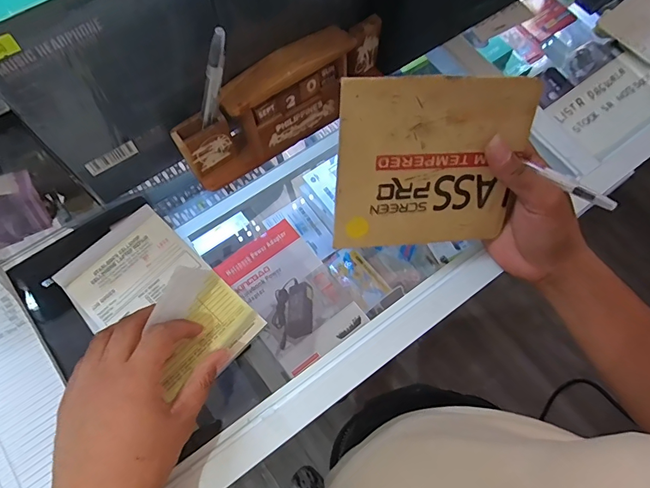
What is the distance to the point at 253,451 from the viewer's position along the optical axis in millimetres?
345

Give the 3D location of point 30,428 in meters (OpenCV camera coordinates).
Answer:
(-0.242, 0.152, 0.345)

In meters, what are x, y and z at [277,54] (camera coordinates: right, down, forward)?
(-0.044, -0.173, 0.402)

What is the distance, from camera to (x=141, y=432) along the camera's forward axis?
0.27 meters

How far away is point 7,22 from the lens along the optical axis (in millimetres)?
258

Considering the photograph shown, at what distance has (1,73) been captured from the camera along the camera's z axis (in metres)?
0.27

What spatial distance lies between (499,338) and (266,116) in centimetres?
131.7

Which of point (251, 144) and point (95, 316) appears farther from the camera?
point (251, 144)

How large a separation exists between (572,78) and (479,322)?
900 mm

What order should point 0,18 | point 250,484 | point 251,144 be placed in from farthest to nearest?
point 250,484 → point 251,144 → point 0,18

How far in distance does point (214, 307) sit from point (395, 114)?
0.22 m

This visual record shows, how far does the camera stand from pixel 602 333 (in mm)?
373

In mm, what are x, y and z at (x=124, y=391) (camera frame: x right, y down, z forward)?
(-132, 97, 277)

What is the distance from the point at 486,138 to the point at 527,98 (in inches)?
1.56

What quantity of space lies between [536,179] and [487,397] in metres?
1.25

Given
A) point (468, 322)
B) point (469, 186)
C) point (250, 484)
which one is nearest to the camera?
point (469, 186)

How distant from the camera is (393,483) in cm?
31.6

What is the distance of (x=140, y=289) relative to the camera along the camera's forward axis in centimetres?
38.9

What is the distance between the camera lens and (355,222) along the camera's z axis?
35.7cm

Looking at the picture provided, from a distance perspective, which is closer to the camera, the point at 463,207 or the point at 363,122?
the point at 363,122

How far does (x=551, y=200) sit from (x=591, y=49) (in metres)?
0.63

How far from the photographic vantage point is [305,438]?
4.361 feet

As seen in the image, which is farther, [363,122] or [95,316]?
[95,316]
